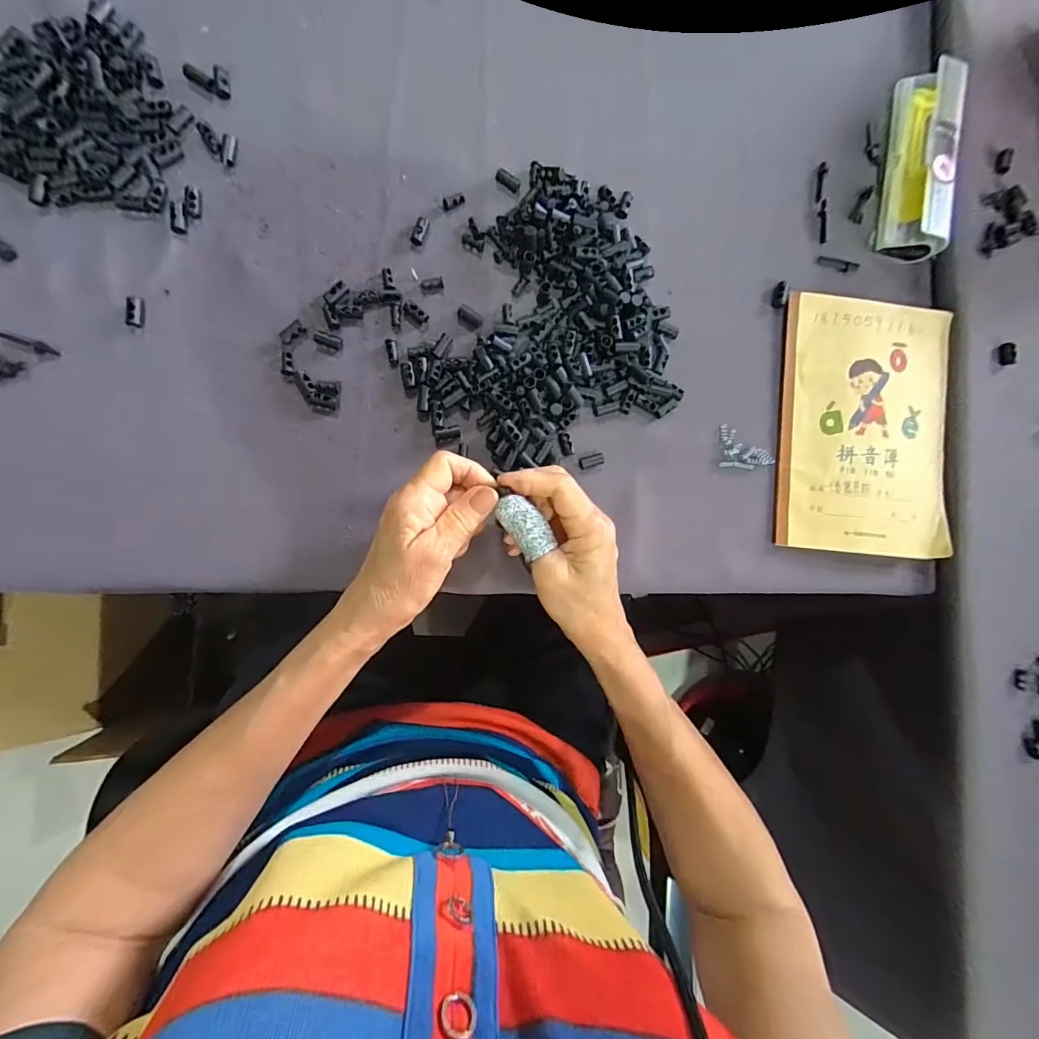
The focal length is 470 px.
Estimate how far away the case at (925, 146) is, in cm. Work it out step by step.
Edge pixels: (940, 56), (912, 262)
True size: about 17.2 cm
Apparent size = sqrt((940 - 912)^2 + (262 - 56)^2) = 208 px
Depth = focal length * true size / apparent size = 470 * 17.2 / 208 = 38.9 cm
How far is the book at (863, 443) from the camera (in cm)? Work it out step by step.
Edge pixels: (863, 299), (863, 554)
True size: about 20.6 cm
Apparent size = 554 - 299 = 255 px
Depth = focal length * true size / apparent size = 470 * 20.6 / 255 = 38.0 cm
